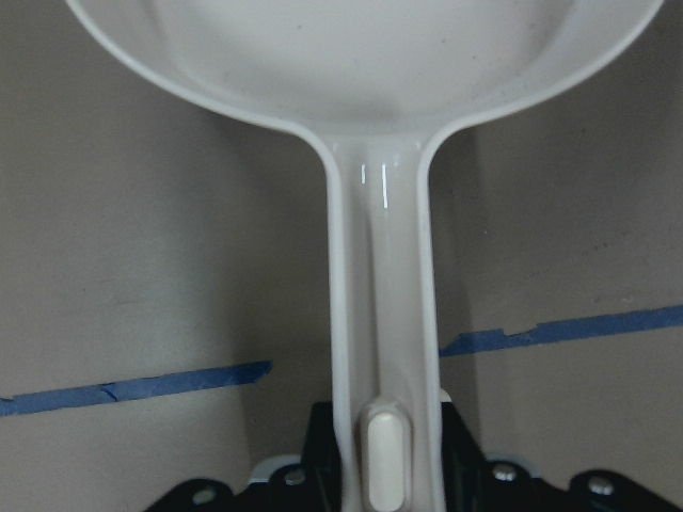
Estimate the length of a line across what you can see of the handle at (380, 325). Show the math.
True size ~ 3.2 cm
Edge pixels: (332, 327), (435, 323)
Size in the image = sqrt((435 - 332)**2 + (327 - 323)**2) = 103 px
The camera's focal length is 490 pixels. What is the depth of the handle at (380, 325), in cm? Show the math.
Depth = focal length * true size / size in the image = 490 * 3.2 / 103 = 15.2 cm
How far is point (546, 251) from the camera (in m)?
0.228
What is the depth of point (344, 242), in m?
0.160
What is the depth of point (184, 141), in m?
0.223
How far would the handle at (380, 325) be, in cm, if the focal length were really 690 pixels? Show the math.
Depth = focal length * true size / size in the image = 690 * 3.2 / 103 = 21.4 cm
